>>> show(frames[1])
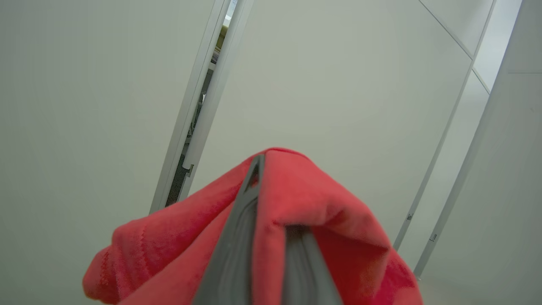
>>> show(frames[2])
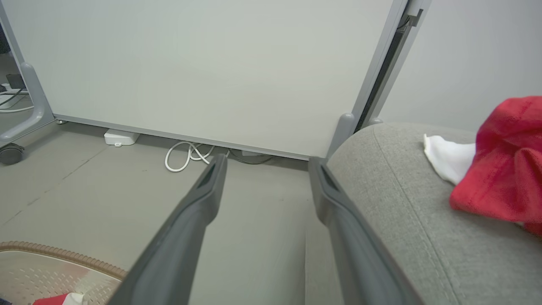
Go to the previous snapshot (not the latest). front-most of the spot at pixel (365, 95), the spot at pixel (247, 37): The spot at pixel (247, 37)
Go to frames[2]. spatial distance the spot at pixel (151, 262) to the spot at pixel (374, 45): 569 millimetres
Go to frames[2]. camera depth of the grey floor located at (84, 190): 529 millimetres
